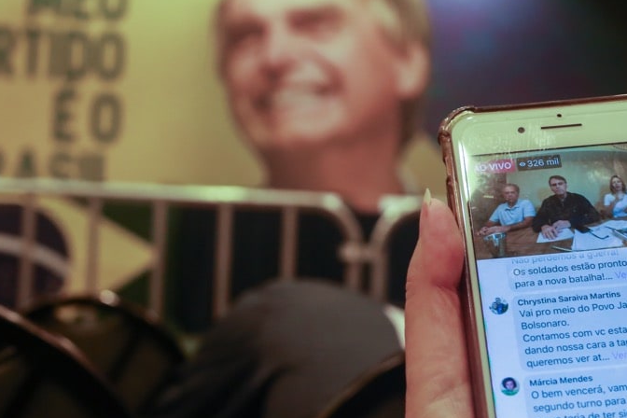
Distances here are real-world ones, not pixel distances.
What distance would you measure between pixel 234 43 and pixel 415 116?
40.5 inches

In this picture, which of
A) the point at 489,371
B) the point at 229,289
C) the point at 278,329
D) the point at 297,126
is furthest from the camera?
the point at 297,126

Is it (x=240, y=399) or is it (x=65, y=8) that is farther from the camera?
(x=65, y=8)

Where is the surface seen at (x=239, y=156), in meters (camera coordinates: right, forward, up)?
(-0.39, 4.60, 0.28)

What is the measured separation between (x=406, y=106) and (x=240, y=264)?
1831mm

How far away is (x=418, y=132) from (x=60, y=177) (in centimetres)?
191

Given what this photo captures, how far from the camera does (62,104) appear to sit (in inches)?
183

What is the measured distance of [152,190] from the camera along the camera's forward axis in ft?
8.90

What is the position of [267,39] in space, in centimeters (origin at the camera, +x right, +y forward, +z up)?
(-24, 458, 89)

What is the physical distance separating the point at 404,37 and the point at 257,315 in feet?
11.5

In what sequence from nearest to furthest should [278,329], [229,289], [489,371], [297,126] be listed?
[489,371] < [278,329] < [229,289] < [297,126]

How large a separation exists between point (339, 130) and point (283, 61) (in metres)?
0.46

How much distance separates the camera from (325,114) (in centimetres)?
452

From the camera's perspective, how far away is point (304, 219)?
2749mm

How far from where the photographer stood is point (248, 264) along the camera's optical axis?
3009mm

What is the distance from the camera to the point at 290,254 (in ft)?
8.82

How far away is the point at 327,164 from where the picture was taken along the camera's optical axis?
4535 mm

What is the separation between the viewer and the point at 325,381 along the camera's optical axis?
113 centimetres

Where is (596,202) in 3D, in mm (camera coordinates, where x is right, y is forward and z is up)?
(195, 595, 4)

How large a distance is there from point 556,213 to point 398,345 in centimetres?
59

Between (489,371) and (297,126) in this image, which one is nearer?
(489,371)

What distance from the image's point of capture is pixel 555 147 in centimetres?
61

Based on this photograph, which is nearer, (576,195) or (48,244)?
(576,195)
